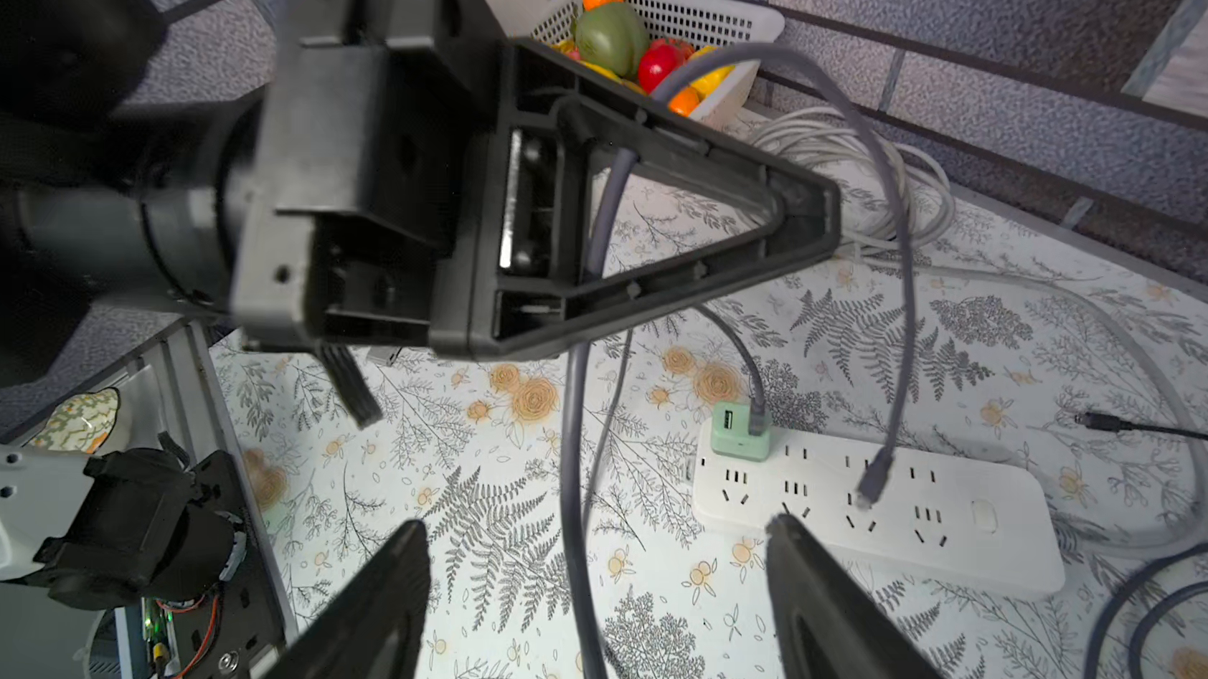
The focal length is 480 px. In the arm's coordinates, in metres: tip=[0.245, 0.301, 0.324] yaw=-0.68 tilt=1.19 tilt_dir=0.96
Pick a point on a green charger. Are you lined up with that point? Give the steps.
Green charger: at (739, 430)
Going straight down, the gripper lands at: (676, 673)
Error right in the image ≈ 0.062 m
Error up in the image ≈ 0.125 m
Image right, in the arm's axes = (cos(yaw), sin(yaw)) = (cos(-0.68), sin(-0.68)) = (0.778, -0.629)
Image up, in the arm's axes = (-sin(yaw), cos(yaw)) = (0.629, 0.778)
Move = error right × image right + error up × image up = 0.062 × (0.778, -0.629) + 0.125 × (0.629, 0.778) = (0.127, 0.058) m
Goal = tip + move = (0.245, 0.301) + (0.127, 0.058) = (0.372, 0.359) m
Length of the move = √(0.127² + 0.058²) = 0.140 m
Lined up (within 0.02 m)? 0.140 ≥ 0.02, so no
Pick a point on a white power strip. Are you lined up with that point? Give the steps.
White power strip: at (977, 551)
Going straight down, the gripper lands at: (676, 673)
Error right in the image ≈ 0.201 m
Error up in the image ≈ 0.056 m
Image right, in the arm's axes = (cos(yaw), sin(yaw)) = (cos(-0.68), sin(-0.68)) = (0.778, -0.629)
Image up, in the arm's axes = (-sin(yaw), cos(yaw)) = (0.629, 0.778)
Move = error right × image right + error up × image up = 0.201 × (0.778, -0.629) + 0.056 × (0.629, 0.778) = (0.192, -0.083) m
Goal = tip + move = (0.245, 0.301) + (0.192, -0.083) = (0.437, 0.218) m
Length of the move = √(0.192² + (-0.083)²) = 0.209 m
Lined up (within 0.02 m)? 0.209 ≥ 0.02, so no
